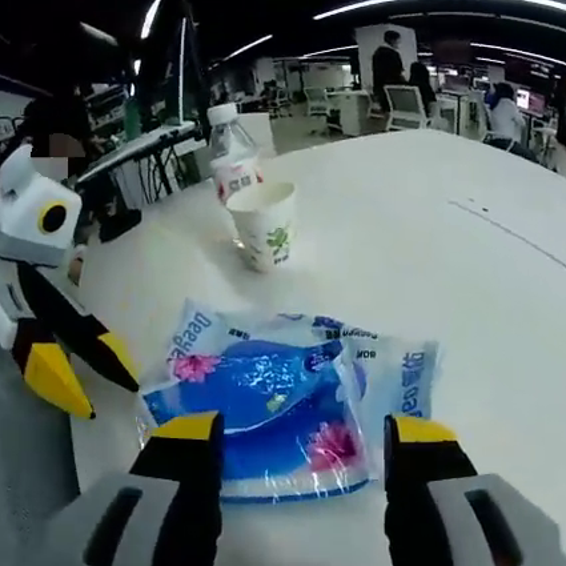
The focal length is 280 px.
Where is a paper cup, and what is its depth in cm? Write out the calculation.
Pixel: (275, 229)
Opposite edges: (236, 226), (293, 226)
Size in the image = 293 - 236 = 57 px
Actual size ~ 5.5 cm
Depth = focal length * actual size / size in the image = 280 * 5.5 / 57 = 27.0 cm
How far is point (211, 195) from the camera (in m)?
0.517
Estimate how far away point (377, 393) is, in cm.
17.5
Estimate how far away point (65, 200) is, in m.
0.150
